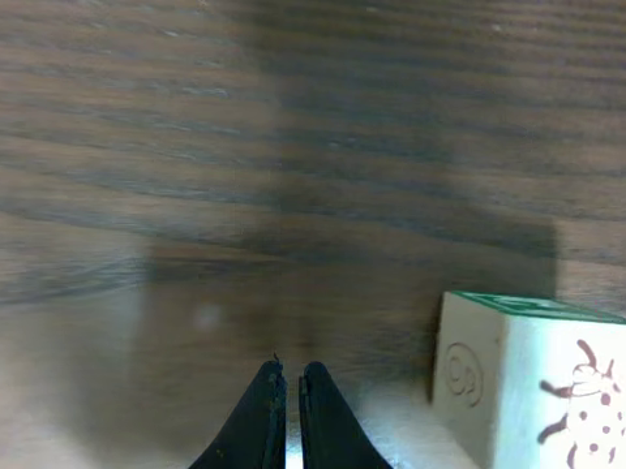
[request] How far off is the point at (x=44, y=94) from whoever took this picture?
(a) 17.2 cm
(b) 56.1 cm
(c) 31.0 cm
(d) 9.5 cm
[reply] (d)
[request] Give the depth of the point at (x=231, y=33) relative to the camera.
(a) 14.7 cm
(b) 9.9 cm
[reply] (b)
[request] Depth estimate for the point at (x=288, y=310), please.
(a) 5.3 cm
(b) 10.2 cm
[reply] (b)
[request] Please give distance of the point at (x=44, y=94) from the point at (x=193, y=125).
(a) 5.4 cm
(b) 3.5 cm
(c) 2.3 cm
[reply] (b)
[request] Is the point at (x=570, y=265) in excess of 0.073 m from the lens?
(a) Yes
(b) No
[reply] (a)
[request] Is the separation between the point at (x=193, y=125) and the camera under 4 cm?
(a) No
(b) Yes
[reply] (a)
